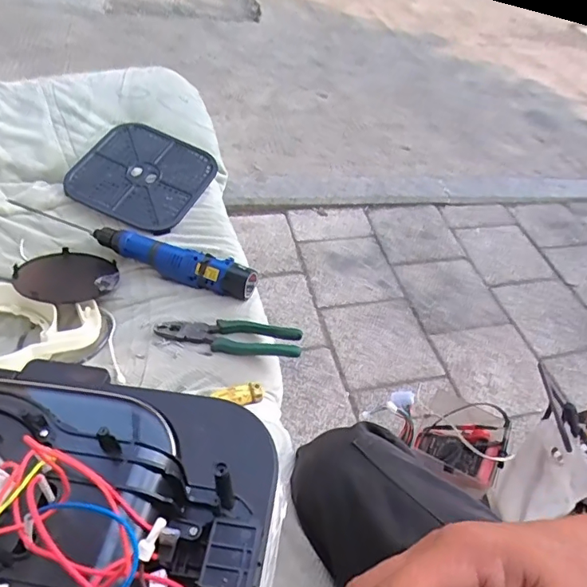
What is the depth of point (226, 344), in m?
0.671
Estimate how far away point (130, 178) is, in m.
0.857
